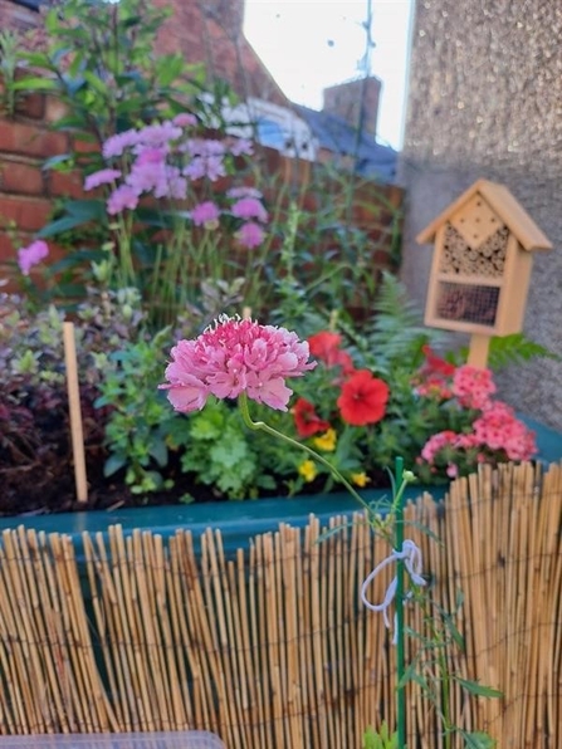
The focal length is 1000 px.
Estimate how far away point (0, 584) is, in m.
0.624
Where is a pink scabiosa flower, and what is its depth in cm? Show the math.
Pixel: (235, 365)
Edge pixels: (165, 376), (308, 353)
Size in the image = sqrt((308 - 165)^2 + (376 - 353)^2) = 145 px
True size ≈ 6.4 cm
Depth = focal length * true size / size in the image = 1000 * 6.4 / 145 = 44.1 cm
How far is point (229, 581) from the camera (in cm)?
64.2
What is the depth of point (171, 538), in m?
0.623
